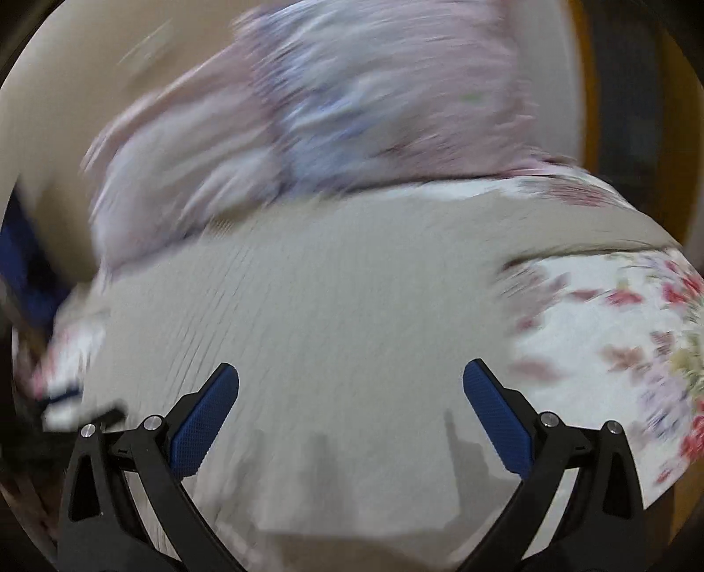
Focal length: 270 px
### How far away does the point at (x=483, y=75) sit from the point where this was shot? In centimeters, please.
Roughly 29.5 centimeters.

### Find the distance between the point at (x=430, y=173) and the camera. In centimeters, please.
Roughly 40.7 centimeters.

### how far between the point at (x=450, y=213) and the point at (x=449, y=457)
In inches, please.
Roughly 11.3 inches.

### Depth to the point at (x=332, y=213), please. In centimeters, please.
Roughly 37.6 centimeters.

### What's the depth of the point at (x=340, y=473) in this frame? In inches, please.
Roughly 5.1 inches.

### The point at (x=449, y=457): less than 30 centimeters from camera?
Yep.

